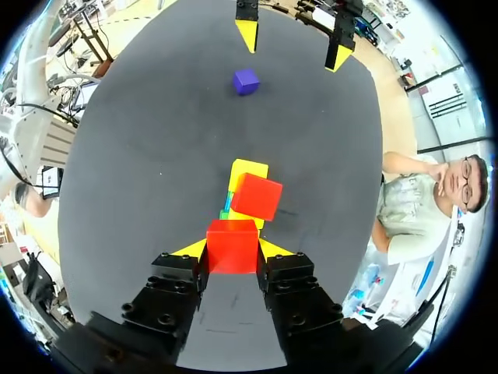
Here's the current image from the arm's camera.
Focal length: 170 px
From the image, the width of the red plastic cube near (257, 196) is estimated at 32 millimetres.
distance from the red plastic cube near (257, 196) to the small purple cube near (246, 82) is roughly 190 millimetres
